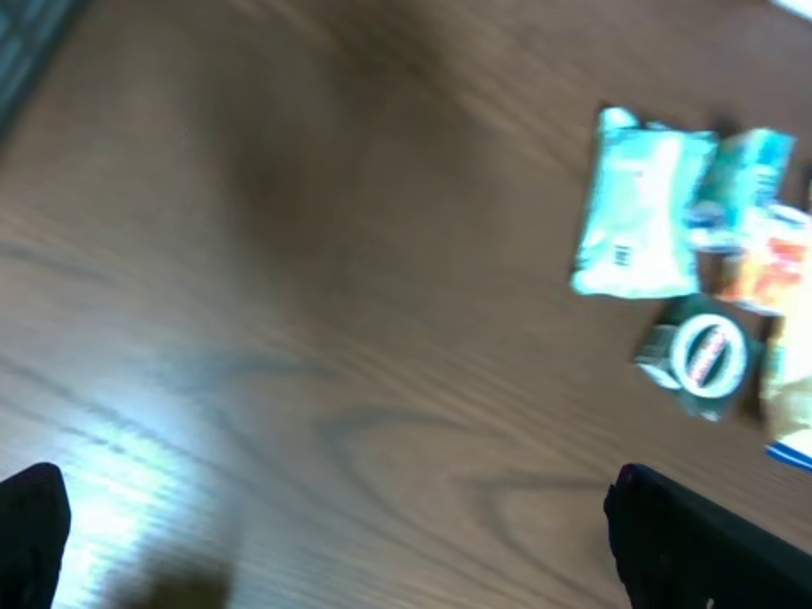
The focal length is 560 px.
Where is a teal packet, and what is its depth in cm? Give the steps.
Pixel: (637, 257)
Edge pixels: (632, 297), (663, 126)
Size in the image = sqrt((663 - 632)^2 + (297 - 126)^2) = 174 px
Physical size ≈ 11.2 cm
Depth = focal length * physical size / size in the image = 560 * 11.2 / 174 = 36.0 cm
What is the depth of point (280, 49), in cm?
34.0
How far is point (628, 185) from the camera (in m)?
0.358
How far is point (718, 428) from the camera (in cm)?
40.2
